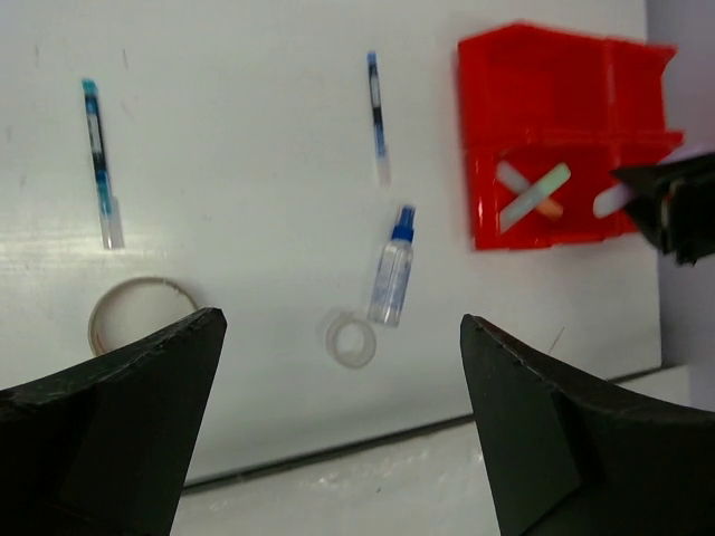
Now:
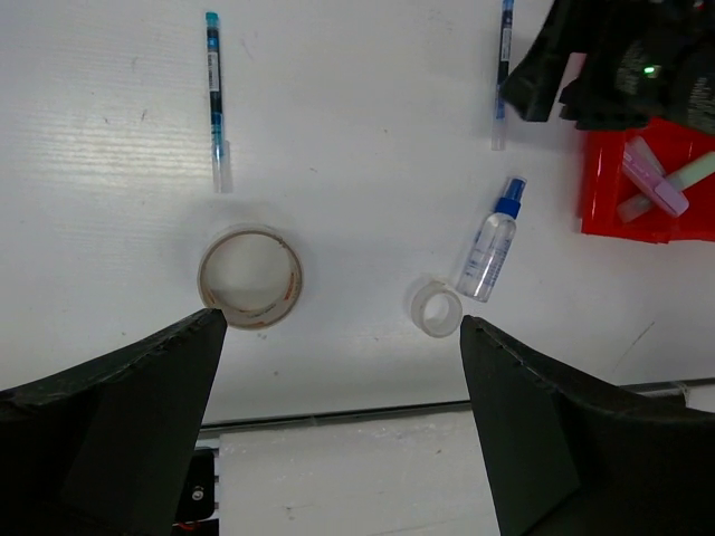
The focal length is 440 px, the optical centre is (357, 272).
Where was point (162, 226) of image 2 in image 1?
[49, 287]
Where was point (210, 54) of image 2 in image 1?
[90, 117]
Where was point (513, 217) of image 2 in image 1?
[409, 243]
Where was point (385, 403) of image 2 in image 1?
[314, 446]
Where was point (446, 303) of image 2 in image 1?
[360, 332]
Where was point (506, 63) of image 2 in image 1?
[379, 108]
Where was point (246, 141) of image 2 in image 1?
[134, 196]
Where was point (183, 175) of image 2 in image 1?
[70, 235]
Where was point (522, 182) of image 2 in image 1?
[411, 210]
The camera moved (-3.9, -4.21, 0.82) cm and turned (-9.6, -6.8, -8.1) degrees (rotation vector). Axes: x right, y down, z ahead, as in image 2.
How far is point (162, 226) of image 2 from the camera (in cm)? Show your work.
Match in image 1: (49, 287)
Lens distortion: small
Corrected for the turn = (49, 287) rotated by (9.6, 6.8, 8.1) degrees = (123, 177)
Shift in y = 177 − 226 = -49 px
Pixels from centre = 177 − 272 = -95 px
Depth = (focal length × move down − pixels from centre × move ahead) / shift = (440 × (-4.21) − (-95) × 0.82) / (-49) = (-1852.4 − (-77.9)) / (-49) = -1774.5 / (-49) = 36.2 cm
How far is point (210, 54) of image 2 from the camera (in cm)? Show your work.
Match in image 1: (90, 117)
Lens distortion: small
Corrected for the turn = (90, 117) rotated by (9.6, 6.8, 8.1) degrees = (168, 7)
Shift in y = 7 − 54 = -47 px
Pixels from centre = 7 − 272 = -265 px
Depth = (focal length × move down − pixels from centre × move ahead) / shift = (440 × (-4.21) − (-265) × 0.82) / (-47) = (-1852.4 − (-217.3)) / (-47) = -1635.1 / (-47) = 34.8 cm
